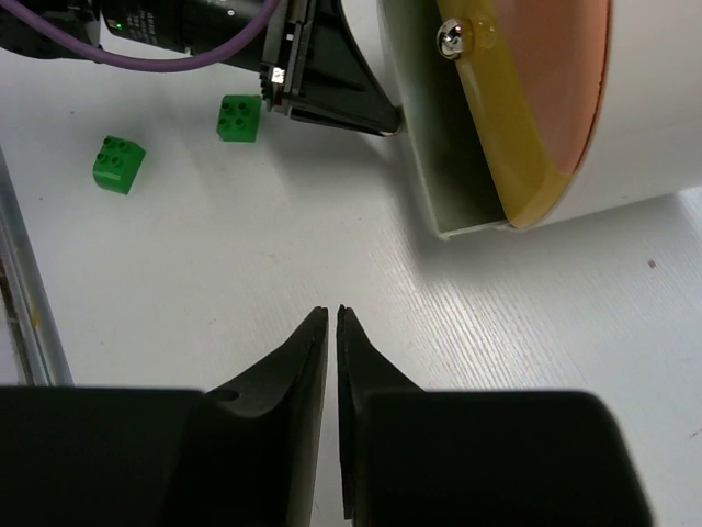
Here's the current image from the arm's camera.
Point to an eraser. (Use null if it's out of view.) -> null
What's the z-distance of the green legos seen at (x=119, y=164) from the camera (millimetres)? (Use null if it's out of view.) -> 397
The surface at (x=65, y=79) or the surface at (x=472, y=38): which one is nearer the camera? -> surface at (x=472, y=38)
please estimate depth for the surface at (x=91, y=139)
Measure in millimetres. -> 432
